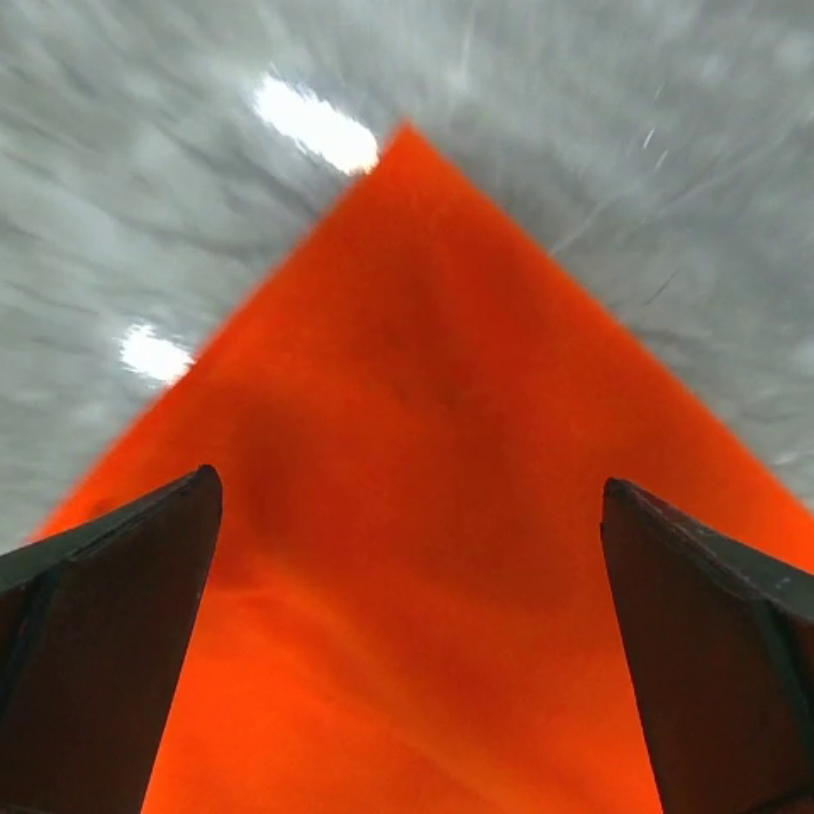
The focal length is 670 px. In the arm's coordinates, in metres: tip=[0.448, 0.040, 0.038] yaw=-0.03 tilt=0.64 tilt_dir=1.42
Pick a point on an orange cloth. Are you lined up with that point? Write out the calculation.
Orange cloth: at (416, 411)
Spot straight below the gripper: (405, 459)
Error right in the image ≈ 0.003 m
Error up in the image ≈ 0.013 m
Image right, in the arm's axes = (cos(yaw), sin(yaw)) = (cos(-0.03), sin(-0.03)) = (1.000, -0.030)
Image up, in the arm's axes = (-sin(yaw), cos(yaw)) = (0.030, 1.000)
Move = error right * image right + error up * image up = 0.003 * (1.000, -0.030) + 0.013 * (0.030, 1.000) = (0.003, 0.013) m
Target = tip + move = (0.448, 0.040) + (0.003, 0.013) = (0.451, 0.053) m
Length of the move = sqrt(0.003^2 + 0.013^2) = 0.013 m
Lined up (within 0.02 m)? 0.013 < 0.02, so yes
